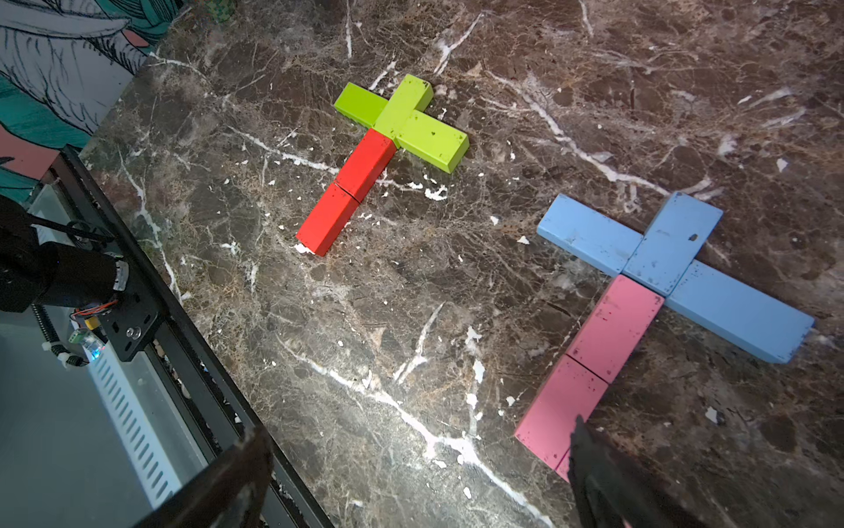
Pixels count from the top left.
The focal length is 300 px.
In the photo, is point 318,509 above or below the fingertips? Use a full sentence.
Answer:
Point 318,509 appears below the fingertips in the photo.
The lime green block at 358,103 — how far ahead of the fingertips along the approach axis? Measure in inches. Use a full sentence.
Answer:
The forward distance from the fingertips along the gripper's pointing direction to the lime green block at 358,103 is 10.7 inches.
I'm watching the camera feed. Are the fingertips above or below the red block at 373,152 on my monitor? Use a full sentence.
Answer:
The fingertips appear below the red block at 373,152 in the photo.
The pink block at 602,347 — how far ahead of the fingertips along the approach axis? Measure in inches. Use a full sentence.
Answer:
The forward distance from the fingertips along the gripper's pointing direction to the pink block at 602,347 is 3.4 inches.
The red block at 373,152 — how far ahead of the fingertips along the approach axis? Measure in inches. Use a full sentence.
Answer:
The forward distance from the fingertips along the gripper's pointing direction to the red block at 373,152 is 9.1 inches.
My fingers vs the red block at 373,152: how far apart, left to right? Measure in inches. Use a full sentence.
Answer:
In the left-right direction, the red block at 373,152 is displaced from the claw by 1.7 inches to the left.
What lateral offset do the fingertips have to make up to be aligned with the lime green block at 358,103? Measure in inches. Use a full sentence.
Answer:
The lateral offset of the lime green block at 358,103 from the gripper fingertips is 2.4 inches to the left.
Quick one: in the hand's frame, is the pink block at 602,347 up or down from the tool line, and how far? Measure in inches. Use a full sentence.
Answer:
The gripper's vertical error to the pink block at 602,347, expressed in its own frame, is 1.4 inches down.
